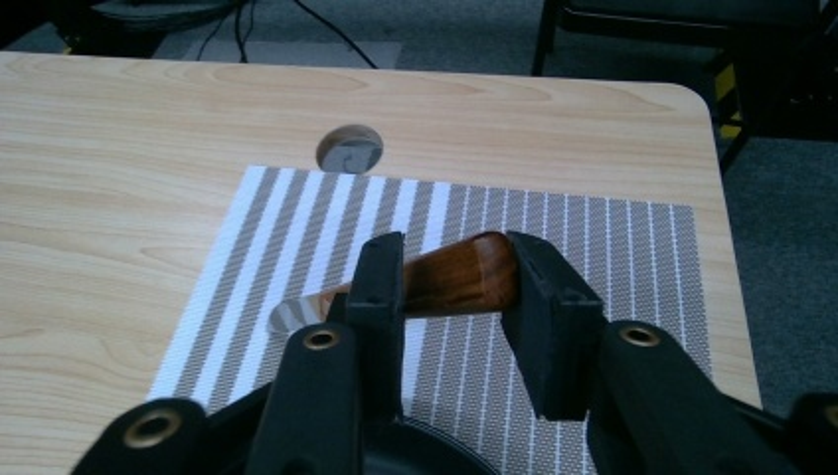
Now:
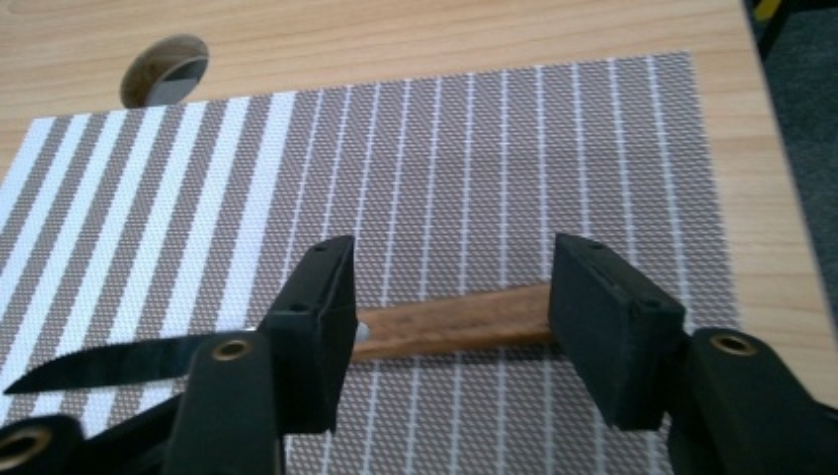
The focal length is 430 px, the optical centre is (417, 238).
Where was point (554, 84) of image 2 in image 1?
[616, 211]
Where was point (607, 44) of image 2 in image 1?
[648, 192]
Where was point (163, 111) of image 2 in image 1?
[352, 178]
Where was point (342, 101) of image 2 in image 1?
[484, 197]
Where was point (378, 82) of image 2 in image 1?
[507, 188]
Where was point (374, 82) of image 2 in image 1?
[504, 187]
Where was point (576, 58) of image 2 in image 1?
[629, 197]
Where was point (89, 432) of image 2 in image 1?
hidden
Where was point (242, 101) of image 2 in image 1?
[412, 183]
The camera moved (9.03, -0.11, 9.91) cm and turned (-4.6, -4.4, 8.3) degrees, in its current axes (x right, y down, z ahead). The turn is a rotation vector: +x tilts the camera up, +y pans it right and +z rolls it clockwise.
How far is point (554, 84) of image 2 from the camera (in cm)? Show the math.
Same point in image 1: (616, 211)
Lens distortion: small
With the camera's turn undone = (616, 211) rotated by (4.6, 4.4, -8.3) degrees = (651, 142)
Disparity in x = 651 - 554 = 97 px
Pixels from centre = 651 - 417 = 234 px
Depth = (focal length * move right - pixels from centre * move ahead) / disparity = (430 * 9.03 - 234 * 9.91) / 97 = (3882.9 - 2318.94) / 97 = 1563.96 / 97 = 16.1 cm
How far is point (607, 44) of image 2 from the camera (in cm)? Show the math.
Same point in image 1: (648, 192)
Lens distortion: small
With the camera's turn undone = (648, 192) rotated by (4.6, 4.4, -8.3) degrees = (684, 116)
Disparity in x = 684 - 607 = 77 px
Pixels from centre = 684 - 417 = 267 px
Depth = (focal length * move right - pixels from centre * move ahead) / disparity = (430 * 9.03 - 267 * 9.91) / 77 = (3882.9 - 2645.97) / 77 = 1236.93 / 77 = 16.1 cm
